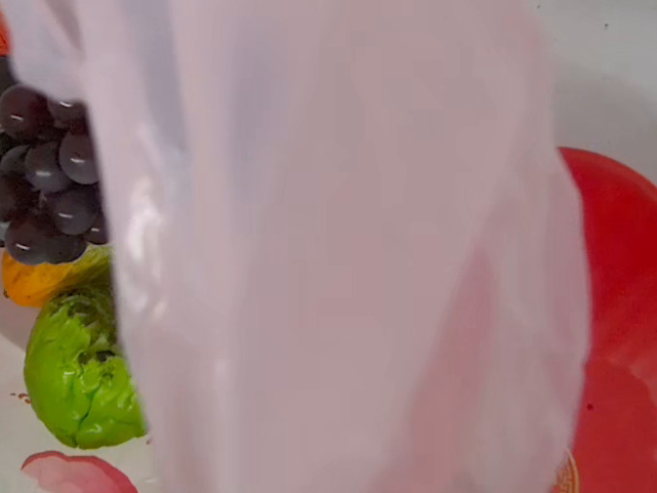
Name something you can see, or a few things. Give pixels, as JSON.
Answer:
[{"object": "plastic bag", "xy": [314, 182]}]

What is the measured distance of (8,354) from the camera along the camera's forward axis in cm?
34.2

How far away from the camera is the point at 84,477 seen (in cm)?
32.8

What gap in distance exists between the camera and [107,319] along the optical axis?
273 mm

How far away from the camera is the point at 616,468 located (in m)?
0.29

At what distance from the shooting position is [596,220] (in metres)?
0.26

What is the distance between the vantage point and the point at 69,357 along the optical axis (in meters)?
0.27

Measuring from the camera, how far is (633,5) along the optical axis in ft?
0.97

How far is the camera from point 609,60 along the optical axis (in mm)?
297
